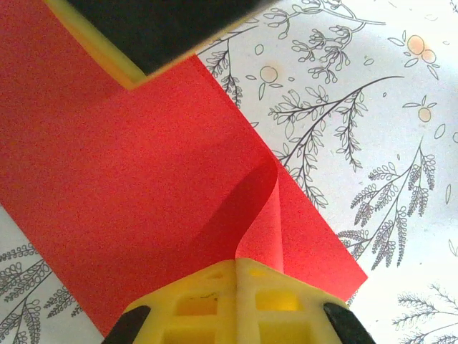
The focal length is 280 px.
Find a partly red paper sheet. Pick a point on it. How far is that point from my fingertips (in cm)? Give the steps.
Where the fingertips would meet: pixel (236, 274), depth ≈ 9.4 cm
Partly red paper sheet: pixel (139, 188), depth ≈ 11.4 cm
Forward = object depth - fingertip depth = 11.4 - 9.4 = 2.0 cm
Right of the fingertips ≈ -4.0 cm
Down from the fingertips ≈ -2.8 cm
Straight-line distance = √(forward² + right² + down²) = √(2.0² + (-4.0)² + (-2.8)²) = 5.3 cm
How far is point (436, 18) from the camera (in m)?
0.166
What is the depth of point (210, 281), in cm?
7.6
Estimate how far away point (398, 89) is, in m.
0.151
